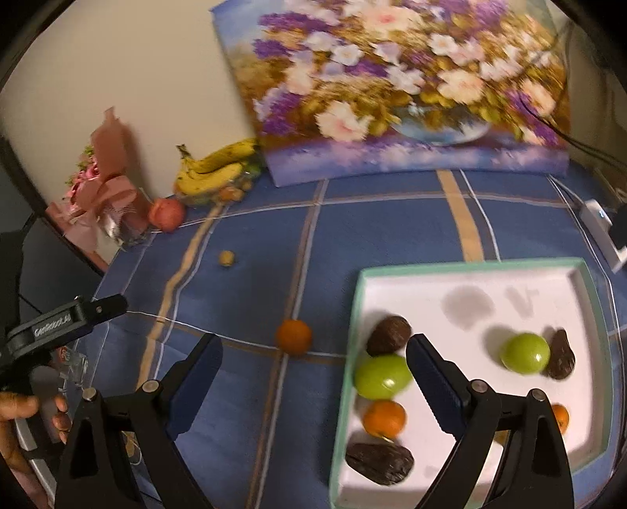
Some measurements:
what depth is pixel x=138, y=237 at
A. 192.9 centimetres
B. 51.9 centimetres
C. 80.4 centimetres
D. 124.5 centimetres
B
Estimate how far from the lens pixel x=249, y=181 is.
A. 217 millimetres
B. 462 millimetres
B
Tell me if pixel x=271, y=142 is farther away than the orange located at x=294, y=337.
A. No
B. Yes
B
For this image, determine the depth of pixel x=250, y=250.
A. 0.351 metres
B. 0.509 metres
A
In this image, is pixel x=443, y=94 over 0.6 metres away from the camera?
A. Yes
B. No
B
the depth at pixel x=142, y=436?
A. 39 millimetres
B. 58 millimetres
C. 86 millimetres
A
